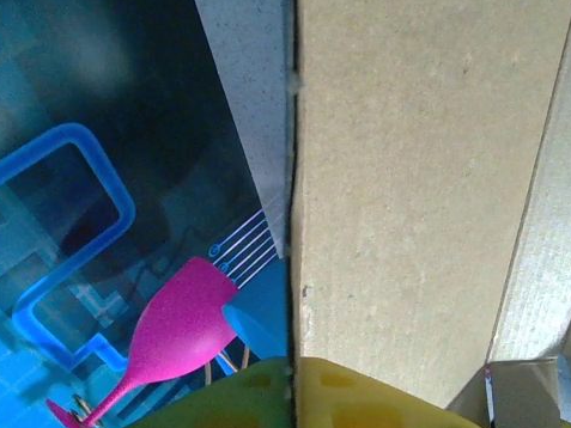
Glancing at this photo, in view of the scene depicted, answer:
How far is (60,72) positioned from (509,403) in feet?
1.252

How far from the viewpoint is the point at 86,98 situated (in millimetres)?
393

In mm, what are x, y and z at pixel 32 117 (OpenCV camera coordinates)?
(-199, -76, 369)

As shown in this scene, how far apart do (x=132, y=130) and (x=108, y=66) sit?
2.50 inches

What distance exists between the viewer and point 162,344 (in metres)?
0.396

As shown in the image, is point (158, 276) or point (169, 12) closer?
point (169, 12)

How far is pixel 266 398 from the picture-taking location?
0.245 ft

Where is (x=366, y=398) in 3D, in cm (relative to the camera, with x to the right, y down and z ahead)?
(1.3, 2.9, 7.4)

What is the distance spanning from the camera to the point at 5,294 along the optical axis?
0.411 metres

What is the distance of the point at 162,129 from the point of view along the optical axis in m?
0.459

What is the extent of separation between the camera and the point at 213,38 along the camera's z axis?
44.5 cm

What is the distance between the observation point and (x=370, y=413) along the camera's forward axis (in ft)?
0.235

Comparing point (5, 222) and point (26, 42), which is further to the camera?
point (5, 222)

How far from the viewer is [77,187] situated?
419 mm

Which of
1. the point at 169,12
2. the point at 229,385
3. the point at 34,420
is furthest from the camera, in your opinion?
the point at 34,420

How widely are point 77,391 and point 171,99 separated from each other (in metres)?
0.334

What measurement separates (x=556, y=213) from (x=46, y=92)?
36.1 cm

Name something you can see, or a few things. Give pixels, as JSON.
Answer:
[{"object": "cardboard panel", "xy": [421, 158]}]
